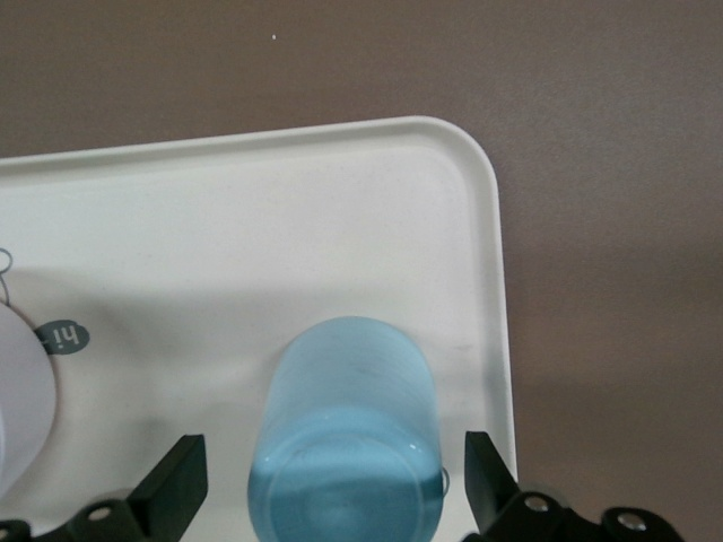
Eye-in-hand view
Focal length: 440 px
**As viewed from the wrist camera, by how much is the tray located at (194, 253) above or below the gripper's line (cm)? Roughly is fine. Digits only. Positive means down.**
-7

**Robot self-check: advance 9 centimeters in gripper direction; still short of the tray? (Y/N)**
N

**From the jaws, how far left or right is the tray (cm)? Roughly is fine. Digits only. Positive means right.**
-7

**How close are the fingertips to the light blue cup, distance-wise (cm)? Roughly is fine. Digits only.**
5

